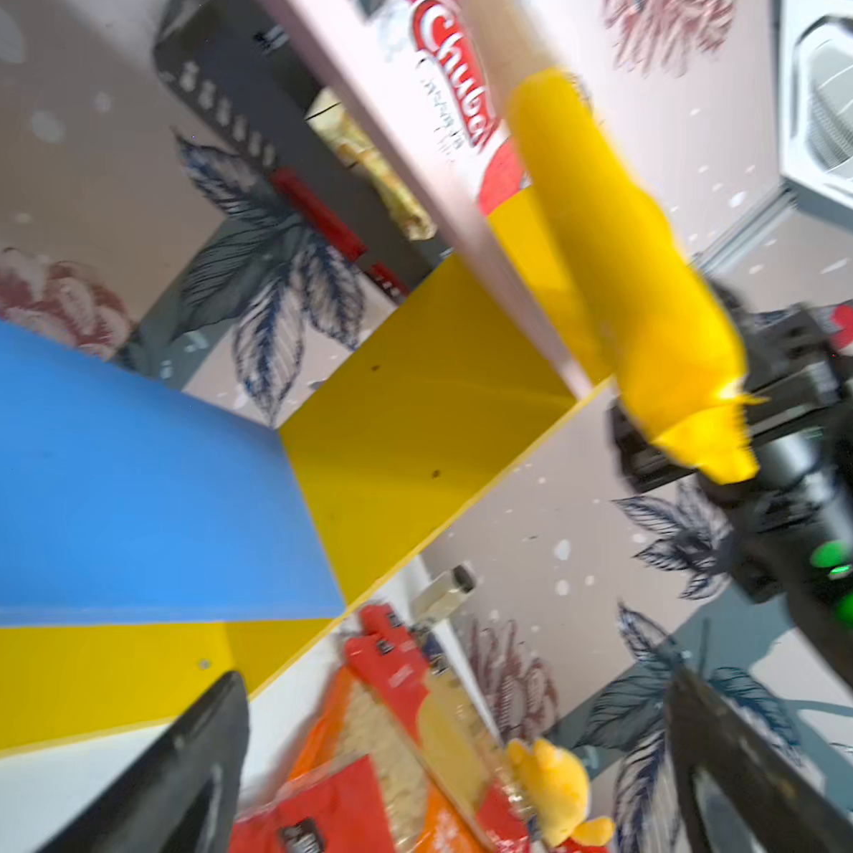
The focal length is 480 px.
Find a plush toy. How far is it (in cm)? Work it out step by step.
Position in the image: (554, 779)
Edges: (532, 805), (589, 781)
Apparent size = sqrt((589 - 532)**2 + (805 - 781)**2) = 62 px
True size ~ 8.2 cm
Distance from the camera = focal length * true size / apparent size = 480 * 8.2 / 62 = 63.5 cm
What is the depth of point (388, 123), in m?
0.16
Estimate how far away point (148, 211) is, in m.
0.49
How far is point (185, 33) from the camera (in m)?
0.30
